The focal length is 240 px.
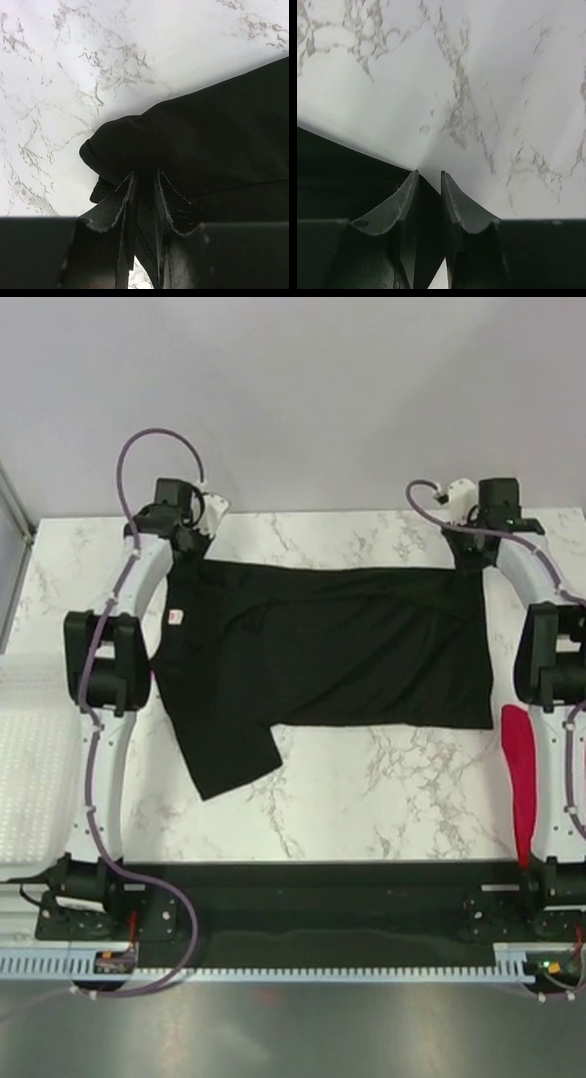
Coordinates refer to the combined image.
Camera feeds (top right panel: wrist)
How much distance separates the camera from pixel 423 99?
0.485 feet

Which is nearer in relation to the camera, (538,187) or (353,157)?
(353,157)

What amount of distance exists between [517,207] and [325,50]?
0.535ft

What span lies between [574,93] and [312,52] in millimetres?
173

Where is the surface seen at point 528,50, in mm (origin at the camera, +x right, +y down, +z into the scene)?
(58, -62, 158)

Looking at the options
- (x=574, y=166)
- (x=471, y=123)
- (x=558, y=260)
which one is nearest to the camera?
(x=558, y=260)

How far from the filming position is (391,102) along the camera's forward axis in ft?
0.47

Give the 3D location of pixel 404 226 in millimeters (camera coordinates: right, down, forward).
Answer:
(-11, 24, 69)

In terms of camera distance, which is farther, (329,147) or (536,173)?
(536,173)

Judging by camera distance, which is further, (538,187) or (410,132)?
(538,187)

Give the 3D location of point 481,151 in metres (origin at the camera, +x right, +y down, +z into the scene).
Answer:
(0.027, 0.005, 0.161)

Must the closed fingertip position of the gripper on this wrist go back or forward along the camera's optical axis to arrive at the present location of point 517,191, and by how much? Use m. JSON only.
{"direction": "forward", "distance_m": 0.023}

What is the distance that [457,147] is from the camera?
0.515ft

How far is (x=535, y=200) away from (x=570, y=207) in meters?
0.03

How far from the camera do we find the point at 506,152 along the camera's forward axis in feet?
0.54

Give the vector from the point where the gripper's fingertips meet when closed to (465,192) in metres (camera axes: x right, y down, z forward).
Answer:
(0.024, 0.012, 0.014)

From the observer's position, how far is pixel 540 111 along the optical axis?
166 mm

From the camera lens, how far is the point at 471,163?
161 mm

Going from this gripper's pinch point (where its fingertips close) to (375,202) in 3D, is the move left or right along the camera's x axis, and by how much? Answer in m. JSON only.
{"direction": "left", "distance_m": 0.034}

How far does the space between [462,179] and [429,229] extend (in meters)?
0.04

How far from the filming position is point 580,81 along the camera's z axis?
0.556 ft

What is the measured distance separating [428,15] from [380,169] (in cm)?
9.8

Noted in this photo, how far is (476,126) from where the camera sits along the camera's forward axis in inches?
6.21

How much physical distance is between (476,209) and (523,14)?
133mm

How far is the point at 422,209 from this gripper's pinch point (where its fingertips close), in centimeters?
2.3

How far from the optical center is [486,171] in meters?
0.16

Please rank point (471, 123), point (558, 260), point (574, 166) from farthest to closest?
point (574, 166) > point (471, 123) > point (558, 260)
